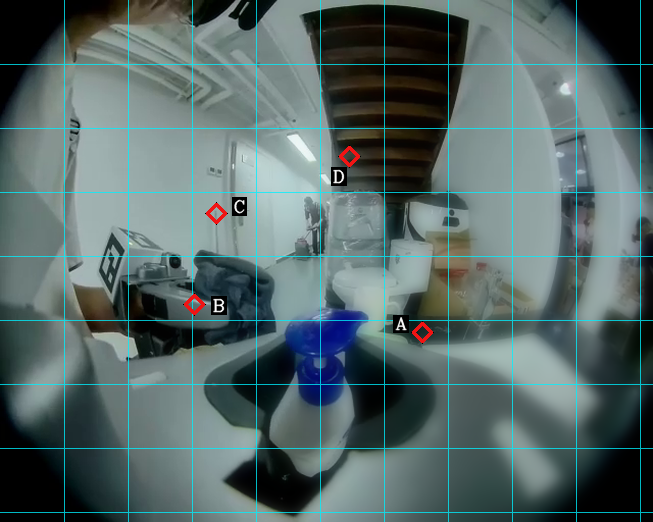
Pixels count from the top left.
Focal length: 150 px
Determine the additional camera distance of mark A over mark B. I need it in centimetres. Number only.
22

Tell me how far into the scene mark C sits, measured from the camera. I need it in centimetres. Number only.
157

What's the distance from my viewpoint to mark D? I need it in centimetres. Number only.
170

